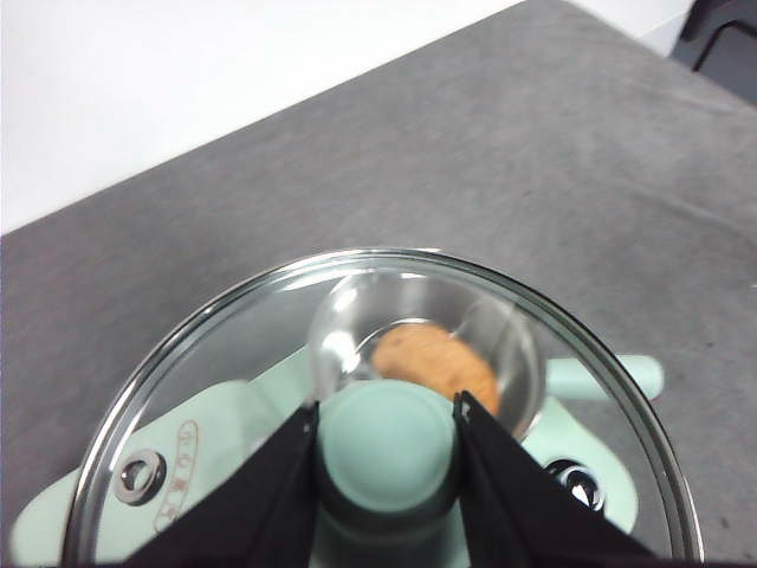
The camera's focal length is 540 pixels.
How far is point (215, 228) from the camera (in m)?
0.563
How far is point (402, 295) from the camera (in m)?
0.178
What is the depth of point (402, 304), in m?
0.179
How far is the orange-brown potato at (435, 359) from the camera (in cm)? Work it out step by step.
Actual span ≈ 4.1 cm
Edges: (378, 340), (497, 381)
Span in the image = √((497 - 378)² + (381 - 340)²) = 126 px
Distance = focal length × actual span / span in the image = 540 × 4.1 / 126 = 17.6 cm
